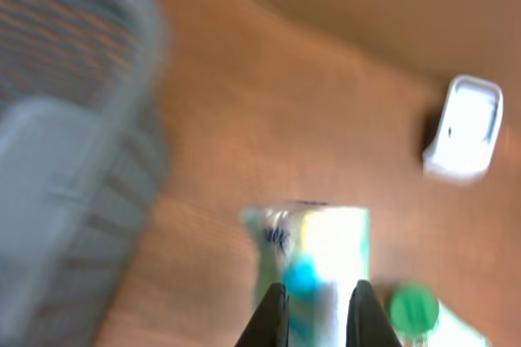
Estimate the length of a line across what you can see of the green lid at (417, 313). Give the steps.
Real span ≈ 6.2 cm
Edges: (395, 291), (431, 327)
Span in the image = √((431 − 395)² + (327 − 291)²) = 51 px
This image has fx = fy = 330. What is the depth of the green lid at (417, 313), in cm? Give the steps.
Distance from the camera = focal length × real span / span in the image = 330 × 6.2 / 51 = 40.1 cm
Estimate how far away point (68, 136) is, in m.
0.457
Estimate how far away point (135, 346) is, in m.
0.427
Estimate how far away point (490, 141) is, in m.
0.512
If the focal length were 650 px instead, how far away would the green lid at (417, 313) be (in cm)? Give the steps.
Distance from the camera = focal length × real span / span in the image = 650 × 6.2 / 51 = 79.0 cm
